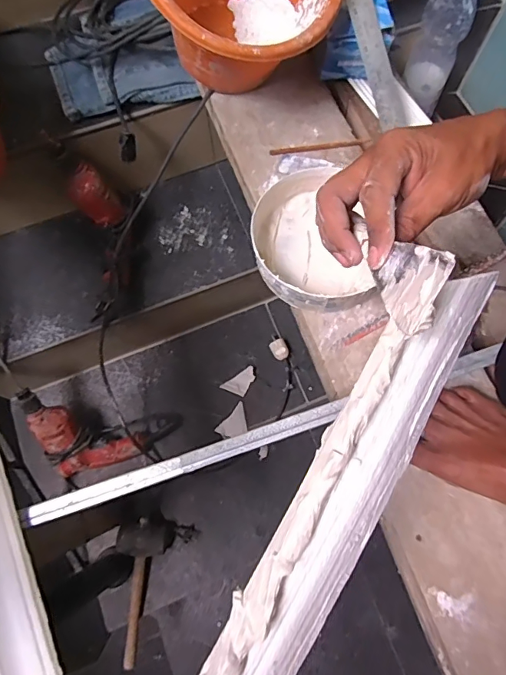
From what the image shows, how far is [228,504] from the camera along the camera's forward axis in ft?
4.010

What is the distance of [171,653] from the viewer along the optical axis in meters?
1.510

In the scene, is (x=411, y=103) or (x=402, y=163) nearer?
(x=402, y=163)

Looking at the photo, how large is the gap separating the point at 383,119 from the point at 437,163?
37.9 cm

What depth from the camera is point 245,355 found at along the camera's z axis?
1.074 m

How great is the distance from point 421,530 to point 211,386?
2.056 ft

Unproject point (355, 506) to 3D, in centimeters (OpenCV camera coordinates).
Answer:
(6.1, 9.7, 27.9)

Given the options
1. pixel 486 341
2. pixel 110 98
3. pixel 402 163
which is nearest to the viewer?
pixel 402 163

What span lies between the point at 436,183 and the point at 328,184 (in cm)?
7.6

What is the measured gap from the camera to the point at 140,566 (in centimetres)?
115.8

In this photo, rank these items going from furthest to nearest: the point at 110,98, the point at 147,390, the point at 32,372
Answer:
the point at 147,390 > the point at 32,372 > the point at 110,98

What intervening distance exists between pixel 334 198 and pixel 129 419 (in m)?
0.830

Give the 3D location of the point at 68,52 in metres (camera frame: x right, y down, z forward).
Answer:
(-0.316, -0.493, 0.766)

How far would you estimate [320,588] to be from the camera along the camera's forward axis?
0.288m

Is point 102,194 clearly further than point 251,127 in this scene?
Yes

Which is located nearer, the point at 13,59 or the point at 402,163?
the point at 402,163

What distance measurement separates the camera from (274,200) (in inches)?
23.29

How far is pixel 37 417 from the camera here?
93.1 centimetres

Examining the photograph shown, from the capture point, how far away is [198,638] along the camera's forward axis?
4.379ft

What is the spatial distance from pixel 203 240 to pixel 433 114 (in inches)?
22.64

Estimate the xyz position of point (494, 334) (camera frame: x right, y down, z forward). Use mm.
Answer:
(309, -7, 578)

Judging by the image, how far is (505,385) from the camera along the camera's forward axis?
34.7 centimetres

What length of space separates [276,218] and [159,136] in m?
0.381
